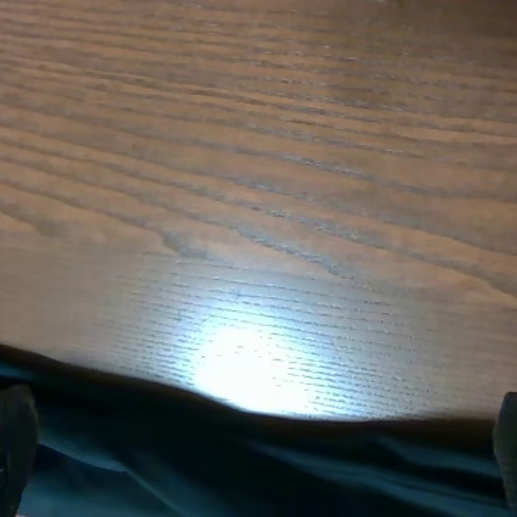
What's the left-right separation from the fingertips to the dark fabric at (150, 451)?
Left by 7.0 cm
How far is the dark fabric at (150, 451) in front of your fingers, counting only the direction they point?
Around 13.0 cm
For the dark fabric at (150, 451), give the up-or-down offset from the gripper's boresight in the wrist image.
Down by 14.9 cm
